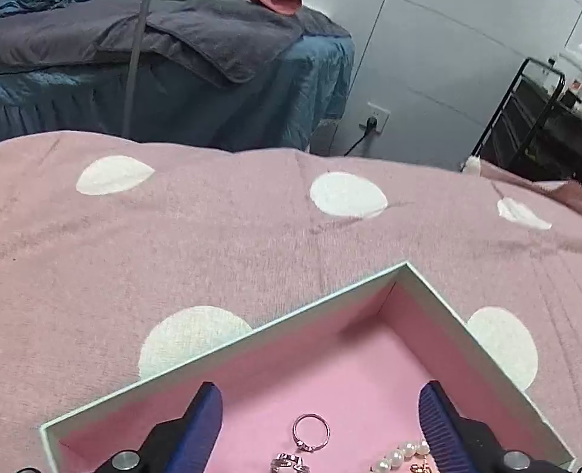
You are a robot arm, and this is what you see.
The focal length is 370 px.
<question>Which object lies further away from the lens, pixel (387, 236) or pixel (554, 99)?</question>
<answer>Pixel (554, 99)</answer>
<question>So which is further, pixel (525, 152) or pixel (102, 277)?</question>
<answer>Pixel (525, 152)</answer>
<question>camera to pixel (149, 252) distance pls</question>
<answer>Around 9.1 inches</answer>
<question>Pixel (554, 99) is how far from pixel (387, 236)?</question>
<answer>Around 24.6 inches</answer>
<question>Next: pixel (73, 194) or pixel (325, 365), which is closer to the camera?</question>
<answer>Pixel (325, 365)</answer>
